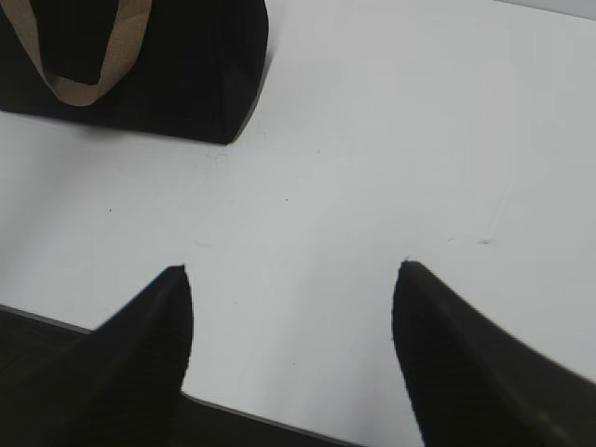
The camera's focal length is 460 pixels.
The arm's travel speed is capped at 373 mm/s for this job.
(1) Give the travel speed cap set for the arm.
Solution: 373 mm/s
(2) Between the spot at pixel x=423, y=334 and the bag at x=177, y=64, how much farther out is the latter? (in inches) Tell me briefly.
Solution: Close to 11.0 in.
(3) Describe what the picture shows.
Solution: Two dark gripper fingers reach over a mostly bare white tabletop, with a black bag-like item with a tan strap at the upper left.
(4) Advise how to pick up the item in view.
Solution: Grasp it by its strap and lift slowly so that it doesn't swing or tip.
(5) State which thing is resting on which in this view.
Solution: A black bag-like item with a tan strap is resting on a white tabletop.
